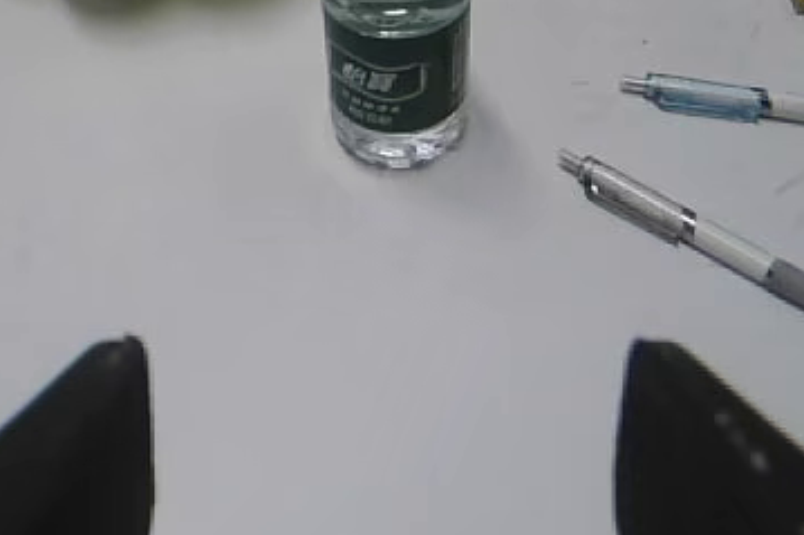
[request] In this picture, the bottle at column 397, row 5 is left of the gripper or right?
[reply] right
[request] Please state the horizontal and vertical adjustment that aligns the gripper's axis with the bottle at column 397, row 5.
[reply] right by 10 mm / down by 29 mm
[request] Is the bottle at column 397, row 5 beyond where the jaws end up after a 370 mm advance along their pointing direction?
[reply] no
